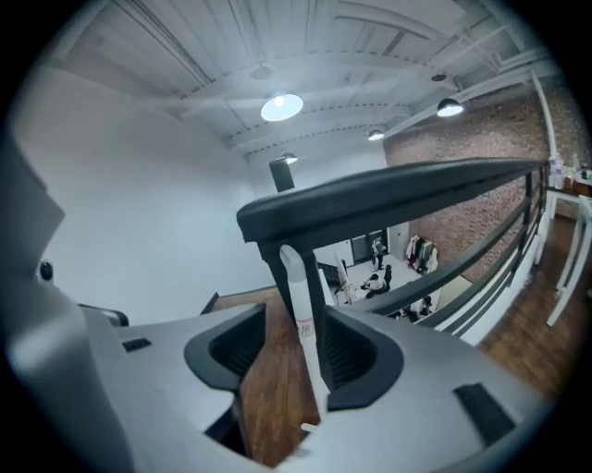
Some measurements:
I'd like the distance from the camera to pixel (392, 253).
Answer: 248 inches
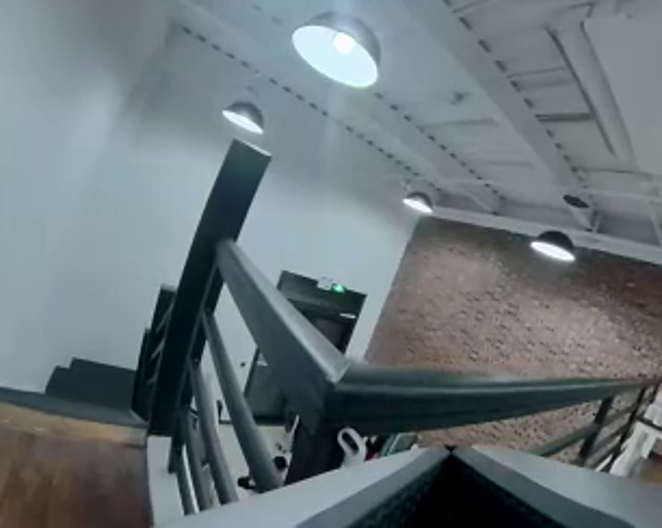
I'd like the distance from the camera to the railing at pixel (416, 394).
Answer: 15 inches
